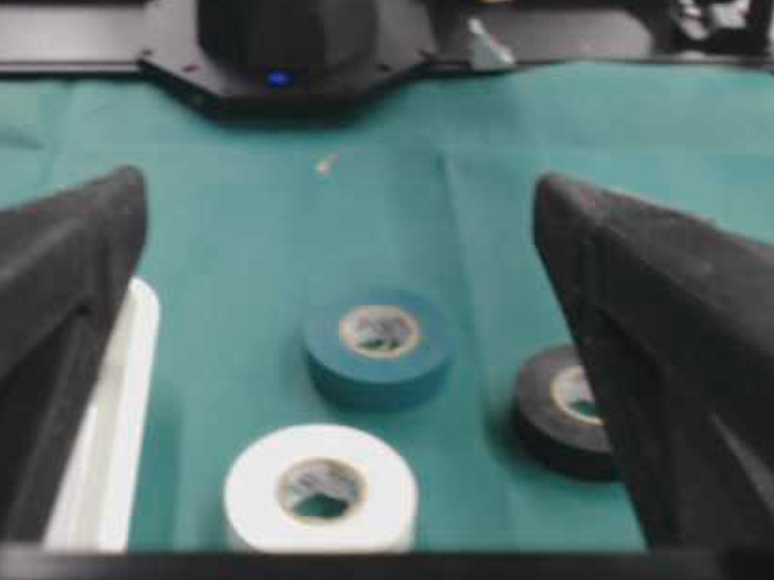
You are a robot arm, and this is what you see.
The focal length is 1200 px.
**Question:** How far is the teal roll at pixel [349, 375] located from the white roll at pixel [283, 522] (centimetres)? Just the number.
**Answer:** 9.1

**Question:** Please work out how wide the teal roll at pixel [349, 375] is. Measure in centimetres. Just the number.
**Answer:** 6.9

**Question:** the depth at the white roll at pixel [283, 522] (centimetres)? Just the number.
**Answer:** 46.7

